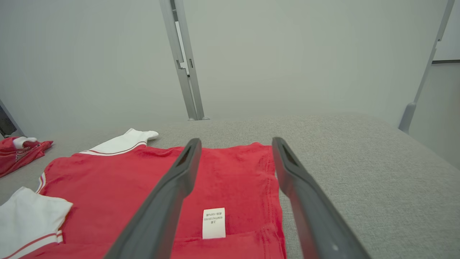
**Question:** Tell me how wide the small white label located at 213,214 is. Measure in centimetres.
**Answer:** 2.6

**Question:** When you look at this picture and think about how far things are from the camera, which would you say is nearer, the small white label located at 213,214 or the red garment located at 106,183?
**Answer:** small white label

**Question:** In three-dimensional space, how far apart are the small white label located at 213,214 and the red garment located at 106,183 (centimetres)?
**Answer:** 21.2

